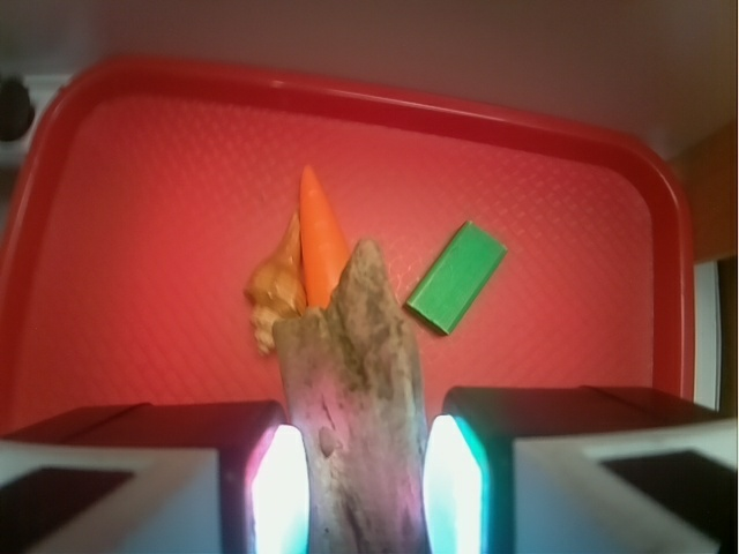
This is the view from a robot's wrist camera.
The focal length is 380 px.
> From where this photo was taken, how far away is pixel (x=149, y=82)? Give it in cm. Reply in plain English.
Pixel (x=149, y=82) sits about 23.5 cm away.
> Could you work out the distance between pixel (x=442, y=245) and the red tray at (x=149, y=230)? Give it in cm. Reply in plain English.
About 17.8 cm, straight-line.
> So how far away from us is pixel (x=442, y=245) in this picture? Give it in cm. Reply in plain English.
That's 23.5 cm.
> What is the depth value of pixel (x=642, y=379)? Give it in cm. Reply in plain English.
Estimated at 22.8 cm.
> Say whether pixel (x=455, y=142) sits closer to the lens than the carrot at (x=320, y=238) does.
No.
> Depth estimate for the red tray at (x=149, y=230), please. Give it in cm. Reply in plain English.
The camera is 22.4 cm from the red tray at (x=149, y=230).
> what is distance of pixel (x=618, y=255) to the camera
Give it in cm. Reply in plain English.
It's 24.3 cm away.
